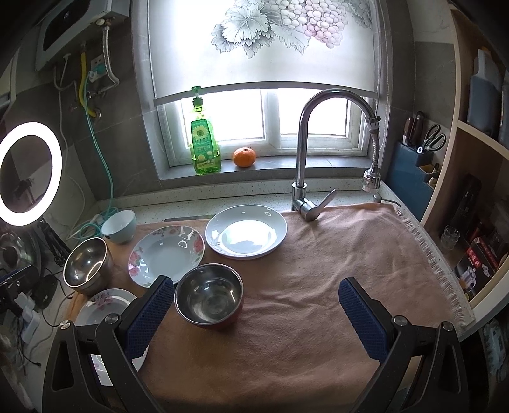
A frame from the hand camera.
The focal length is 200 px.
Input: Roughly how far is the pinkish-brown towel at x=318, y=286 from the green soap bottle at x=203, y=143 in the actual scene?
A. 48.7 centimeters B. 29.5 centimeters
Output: A
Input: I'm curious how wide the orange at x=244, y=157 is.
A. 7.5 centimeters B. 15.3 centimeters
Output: A
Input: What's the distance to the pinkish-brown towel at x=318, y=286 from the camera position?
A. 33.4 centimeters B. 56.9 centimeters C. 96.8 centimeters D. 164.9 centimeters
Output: A
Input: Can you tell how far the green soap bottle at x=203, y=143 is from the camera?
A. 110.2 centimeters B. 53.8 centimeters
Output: B
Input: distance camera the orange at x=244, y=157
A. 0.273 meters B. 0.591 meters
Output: B
